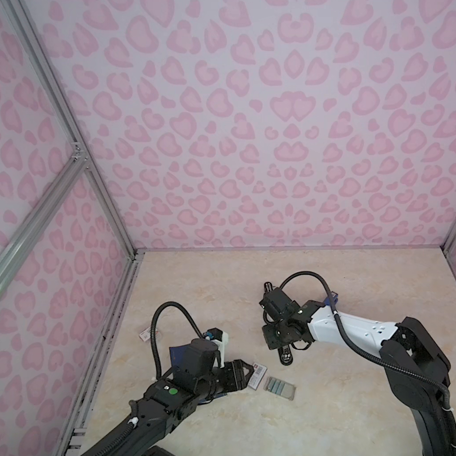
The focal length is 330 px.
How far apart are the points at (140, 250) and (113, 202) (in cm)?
21.9
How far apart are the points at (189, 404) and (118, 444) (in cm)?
14.0
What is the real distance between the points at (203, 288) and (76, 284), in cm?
37.0
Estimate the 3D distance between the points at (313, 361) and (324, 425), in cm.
17.5
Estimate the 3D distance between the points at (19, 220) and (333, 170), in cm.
83.5
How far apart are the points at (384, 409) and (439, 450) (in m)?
0.254
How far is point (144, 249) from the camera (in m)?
1.256
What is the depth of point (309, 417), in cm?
85.0
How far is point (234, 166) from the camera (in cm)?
101.5
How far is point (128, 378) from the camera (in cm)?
91.5
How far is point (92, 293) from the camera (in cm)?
102.8
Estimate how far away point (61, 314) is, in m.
0.885
